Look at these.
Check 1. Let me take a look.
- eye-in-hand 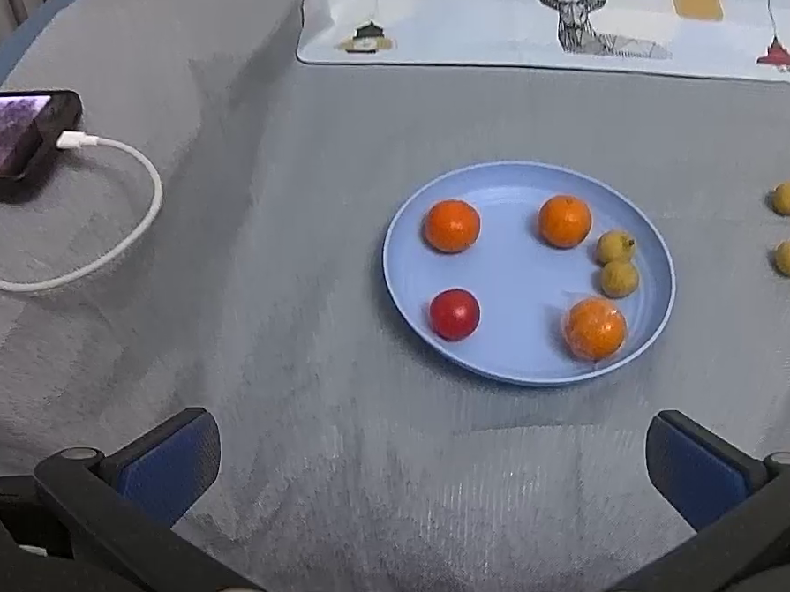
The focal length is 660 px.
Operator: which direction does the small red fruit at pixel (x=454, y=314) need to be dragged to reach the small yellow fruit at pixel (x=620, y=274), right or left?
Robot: right
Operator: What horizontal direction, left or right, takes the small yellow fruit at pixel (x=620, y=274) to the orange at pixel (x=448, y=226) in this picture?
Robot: left
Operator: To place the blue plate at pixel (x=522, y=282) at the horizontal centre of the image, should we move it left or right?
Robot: left
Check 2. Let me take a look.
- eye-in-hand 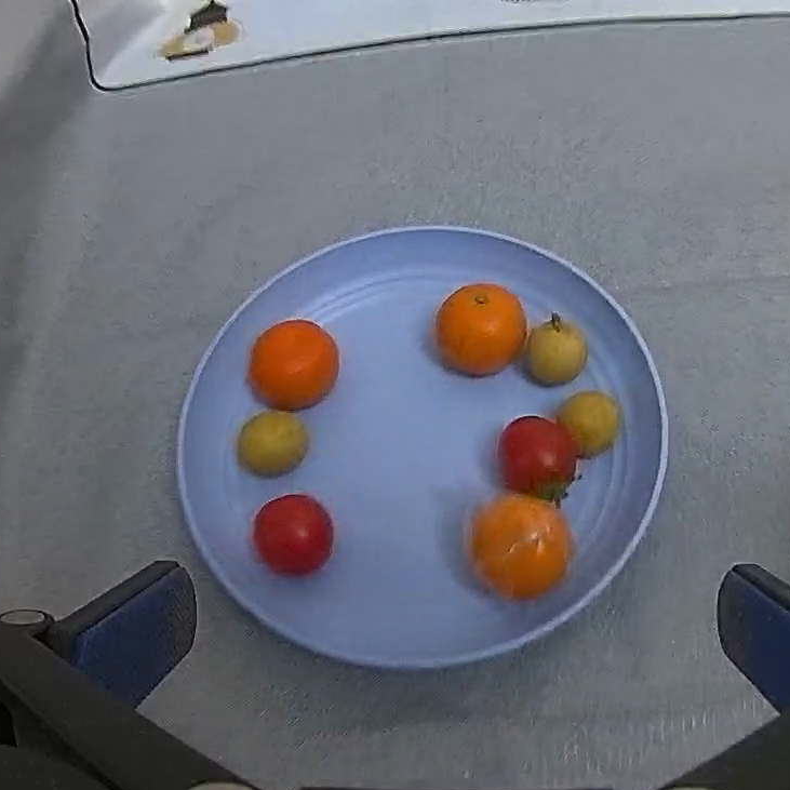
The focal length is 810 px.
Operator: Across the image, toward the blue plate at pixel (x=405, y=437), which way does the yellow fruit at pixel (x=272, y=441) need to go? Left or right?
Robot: right
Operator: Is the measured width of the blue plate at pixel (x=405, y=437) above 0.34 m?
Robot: No.
